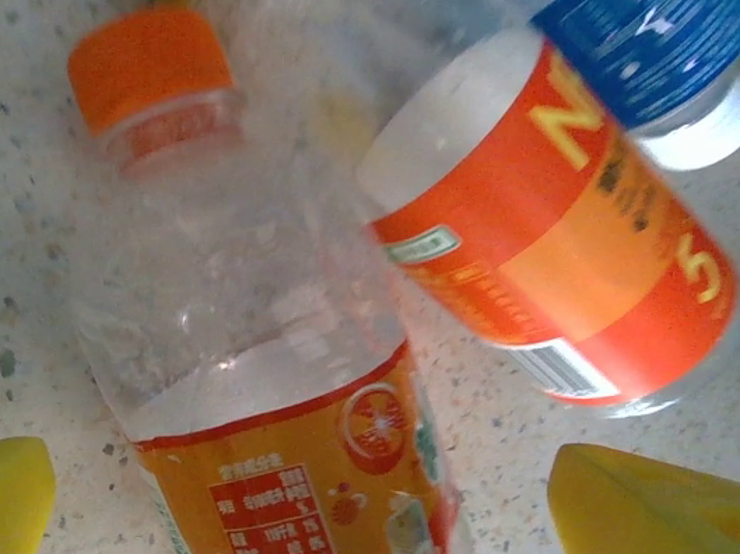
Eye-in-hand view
Sideways adjustment for the blue label at pixel (648,24), in centimeters? Reply in plain English.
=> 7.8 centimetres to the right.
What is the distance between the camera and the blue label at pixel (648,24), in centimeters? Reply in plain English.
=> Around 12.1 centimetres.
In the gripper's camera frame: up or down to point at the blue label at pixel (648,24)? Reply in plain English.
=> Direction: up.
